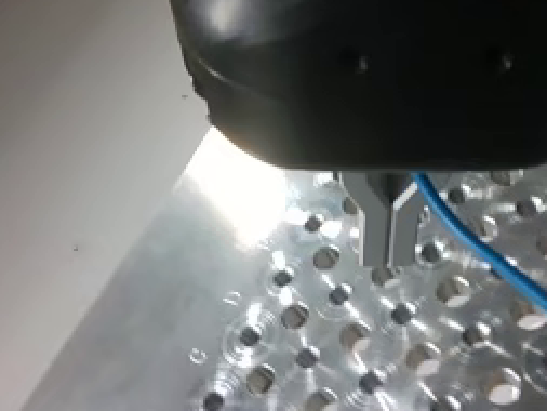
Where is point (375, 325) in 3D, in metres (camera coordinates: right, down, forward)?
(0.027, 0.032, 0.171)

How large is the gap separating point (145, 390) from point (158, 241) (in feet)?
0.175

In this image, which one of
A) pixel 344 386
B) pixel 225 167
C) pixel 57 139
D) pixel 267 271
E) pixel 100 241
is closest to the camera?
pixel 344 386

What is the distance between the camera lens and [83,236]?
50.96 inches

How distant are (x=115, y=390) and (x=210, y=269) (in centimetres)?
4.5

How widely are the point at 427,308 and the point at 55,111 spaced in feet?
5.083

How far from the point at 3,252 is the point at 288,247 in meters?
1.290

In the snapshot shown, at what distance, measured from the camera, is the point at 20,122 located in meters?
1.634

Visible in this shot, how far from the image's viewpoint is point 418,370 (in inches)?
6.25

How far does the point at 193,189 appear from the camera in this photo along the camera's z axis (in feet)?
0.763

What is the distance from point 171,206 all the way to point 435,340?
0.358 ft

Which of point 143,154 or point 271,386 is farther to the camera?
point 143,154

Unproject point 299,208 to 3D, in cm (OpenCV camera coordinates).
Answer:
(0.8, 0.1, 20.7)

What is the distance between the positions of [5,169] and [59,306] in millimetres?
472

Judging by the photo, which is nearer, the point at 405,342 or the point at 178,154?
the point at 405,342

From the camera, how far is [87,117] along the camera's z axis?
1.526 meters

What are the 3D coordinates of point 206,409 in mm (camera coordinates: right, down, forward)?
(-18, 55, 178)

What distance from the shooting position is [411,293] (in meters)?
0.172

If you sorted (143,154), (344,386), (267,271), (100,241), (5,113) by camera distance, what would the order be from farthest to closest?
(5,113), (143,154), (100,241), (267,271), (344,386)

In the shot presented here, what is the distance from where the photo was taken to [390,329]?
6.64 inches

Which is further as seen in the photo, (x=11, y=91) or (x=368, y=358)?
(x=11, y=91)

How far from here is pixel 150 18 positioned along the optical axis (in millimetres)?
1672

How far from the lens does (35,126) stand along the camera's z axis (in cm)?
159.6
